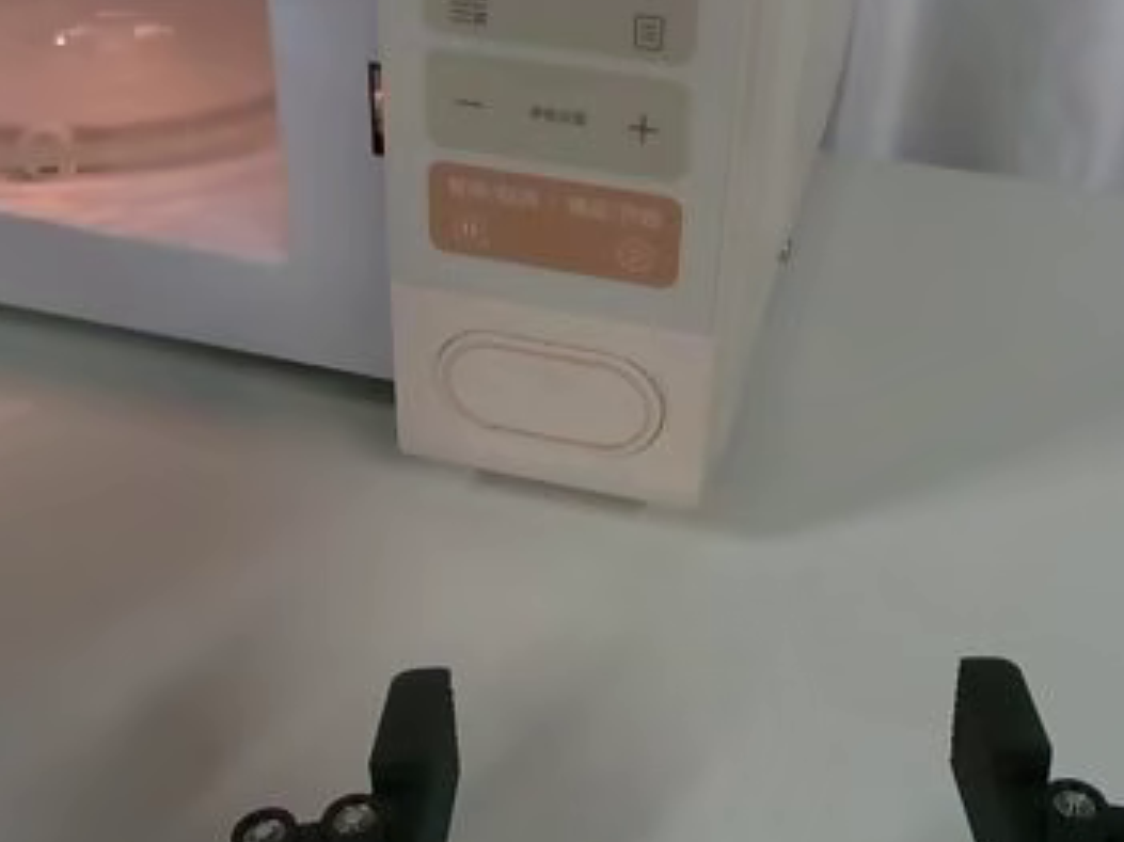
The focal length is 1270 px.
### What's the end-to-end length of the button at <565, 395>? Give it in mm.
57

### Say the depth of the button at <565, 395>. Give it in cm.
31

